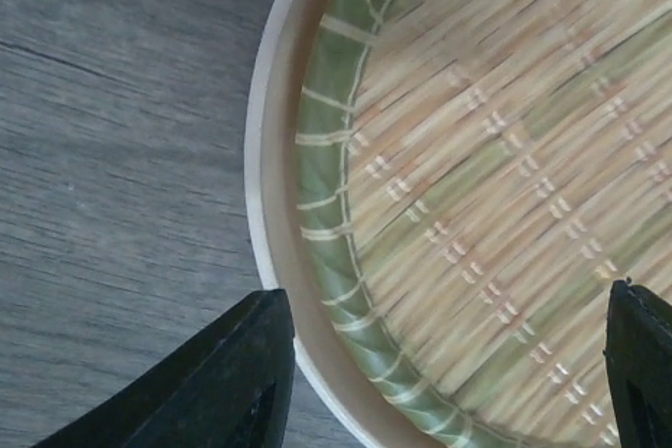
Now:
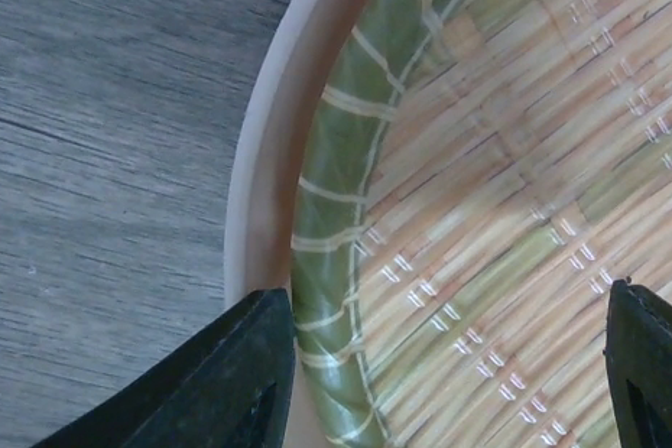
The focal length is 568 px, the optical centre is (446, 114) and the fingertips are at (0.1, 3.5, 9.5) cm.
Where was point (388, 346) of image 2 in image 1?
[371, 231]
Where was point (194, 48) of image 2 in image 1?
out of view
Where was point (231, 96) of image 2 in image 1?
[241, 40]
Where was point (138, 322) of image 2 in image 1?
[158, 234]
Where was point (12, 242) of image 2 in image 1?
[54, 162]
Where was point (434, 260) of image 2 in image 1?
[408, 163]
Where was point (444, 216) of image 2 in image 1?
[415, 127]
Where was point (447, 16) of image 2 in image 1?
out of view
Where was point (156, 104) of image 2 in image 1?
[178, 46]
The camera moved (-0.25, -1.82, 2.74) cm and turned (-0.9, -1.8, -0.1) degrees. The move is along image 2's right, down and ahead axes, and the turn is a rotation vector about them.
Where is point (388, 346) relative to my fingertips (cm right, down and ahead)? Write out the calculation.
Match in image 1: (371, 231)
Lens distortion: small
Without the rotation = (371, 231) rotated by (0.9, 1.8, 0.1) degrees = (389, 221)
Shift in y = 221 - 346 = -125 px
Pixels from centre = 221 - 114 = 107 px
Depth = (focal length * move down - pixels from centre * move ahead) / shift = (568 * (-1.82) - 107 * 2.74) / (-125) = (-1033.76 - 293.18) / (-125) = -1326.94 / (-125) = 10.6 cm
Right of the camera = (x - centre x) * depth / focal length = (388 - 446) * 10.6 / 568 = -1.1 cm
Down from the camera = (y - centre y) * depth / focal length = (346 - 114) * 10.6 / 568 = 4.3 cm
From the fingertips = (right, down, depth) - fingertips = (-1.1, 4.3, 10.6) - (0.1, 3.5, 9.5) = (-1.2, 0.8, 1.1) cm
If I closed now, would that point be between the fingertips? maybe
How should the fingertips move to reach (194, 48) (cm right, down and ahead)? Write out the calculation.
Match in image 1: out of view, so can't triangulate
Estimated depth ~ 12.1 cm
Right of the camera = (x - centre x) * depth / focal length = (194 - 446) * 12.1 / 568 = -5.4 cm
Down from the camera = (y - centre y) * depth / focal length = (48 - 114) * 12.1 / 568 = -1.4 cm
From the fingertips = (right, down, depth) - fingertips = (-5.4, -1.4, 12.1) - (0.1, 3.5, 9.5) = (-5.5, -4.9, 2.6) cm
If I closed now, would that point be between the fingertips? no
